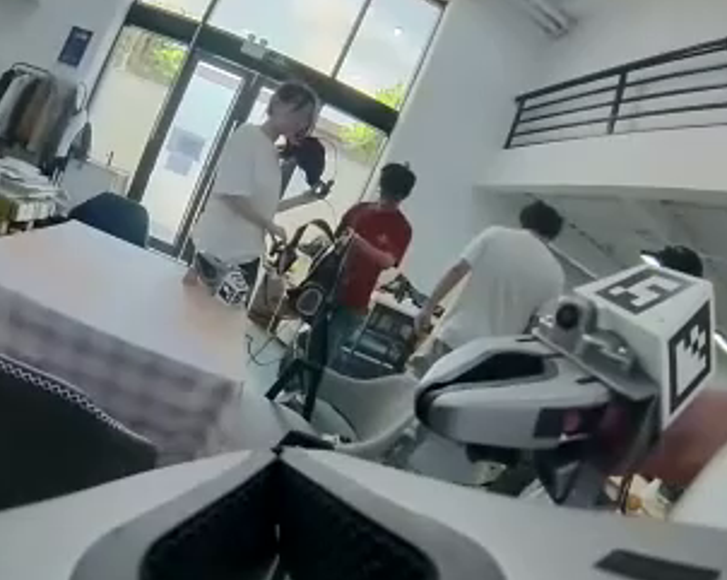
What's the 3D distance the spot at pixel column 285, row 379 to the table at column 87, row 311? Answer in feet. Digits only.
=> 2.7
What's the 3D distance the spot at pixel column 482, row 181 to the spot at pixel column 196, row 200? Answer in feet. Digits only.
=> 11.3
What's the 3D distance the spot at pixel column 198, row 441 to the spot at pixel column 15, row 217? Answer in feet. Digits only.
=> 9.9
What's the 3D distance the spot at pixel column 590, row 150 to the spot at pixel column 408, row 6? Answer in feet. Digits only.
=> 9.3
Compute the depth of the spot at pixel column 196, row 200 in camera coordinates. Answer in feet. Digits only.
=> 12.6
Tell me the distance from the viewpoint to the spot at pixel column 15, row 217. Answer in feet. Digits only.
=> 7.0
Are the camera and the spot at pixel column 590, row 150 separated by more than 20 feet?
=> No
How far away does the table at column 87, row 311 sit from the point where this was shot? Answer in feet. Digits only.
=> 1.9
